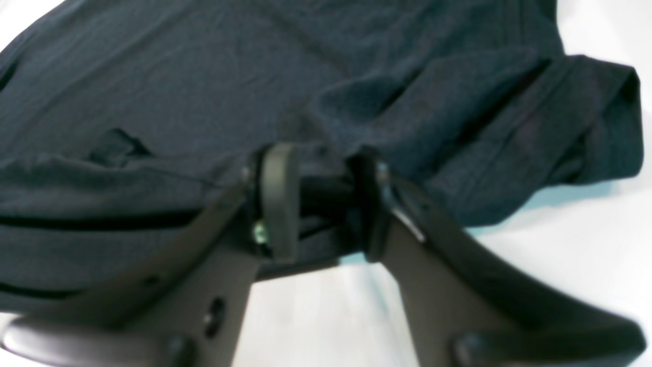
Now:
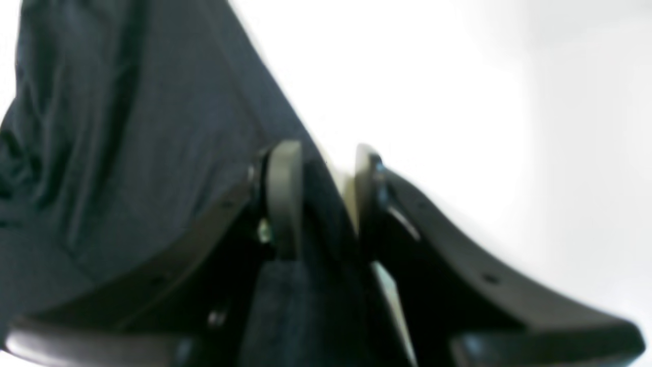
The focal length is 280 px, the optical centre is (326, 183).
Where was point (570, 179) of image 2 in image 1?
[643, 27]
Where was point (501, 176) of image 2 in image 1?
[584, 38]
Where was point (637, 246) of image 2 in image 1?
out of view
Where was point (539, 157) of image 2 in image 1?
[612, 18]
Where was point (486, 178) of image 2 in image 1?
[571, 43]
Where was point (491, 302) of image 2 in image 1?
on the gripper
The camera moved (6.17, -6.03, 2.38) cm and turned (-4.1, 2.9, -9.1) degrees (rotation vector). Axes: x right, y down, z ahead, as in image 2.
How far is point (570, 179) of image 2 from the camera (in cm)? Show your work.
Same point in image 1: (643, 27)
Lens distortion: too large to triangulate
Depth ~ 11.4 cm
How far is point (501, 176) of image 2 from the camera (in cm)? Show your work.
Same point in image 1: (584, 38)
Lens distortion: small
With the camera's turn undone = (584, 38) rotated by (4.1, -2.9, 9.1) degrees = (588, 61)
Disparity in y = 61 - 176 = -115 px
Pixels from centre = 61 - 183 = -122 px
Depth = (focal length * move down - pixels from centre * move ahead) / disparity = (280 * (-6.03) - (-122) * 2.38) / (-115) = (-1688.4 - (-290.36)) / (-115) = -1398.04 / (-115) = 12.2 cm
